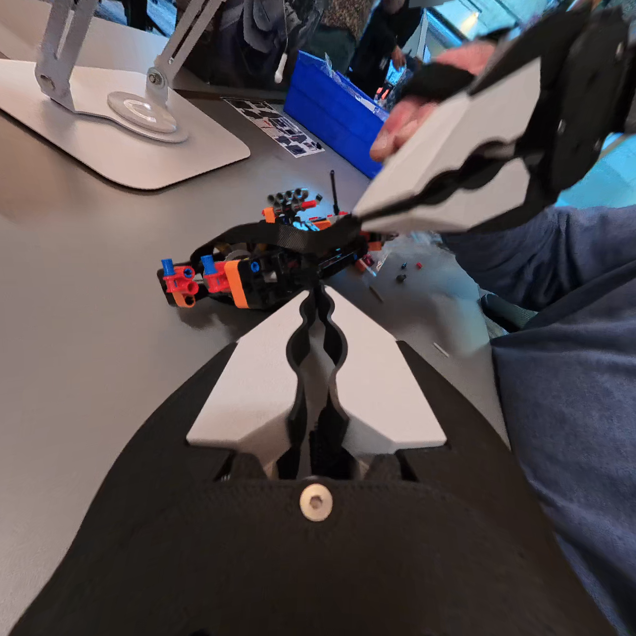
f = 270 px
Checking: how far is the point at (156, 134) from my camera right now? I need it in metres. 0.276 metres.
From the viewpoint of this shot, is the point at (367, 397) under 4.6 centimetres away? No.
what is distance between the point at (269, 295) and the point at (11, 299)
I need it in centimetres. 13.3 centimetres.
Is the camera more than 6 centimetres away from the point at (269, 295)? Yes.
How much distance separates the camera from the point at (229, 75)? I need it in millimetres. 481 millimetres.
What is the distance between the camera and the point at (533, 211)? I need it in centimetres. 15.7 centimetres.
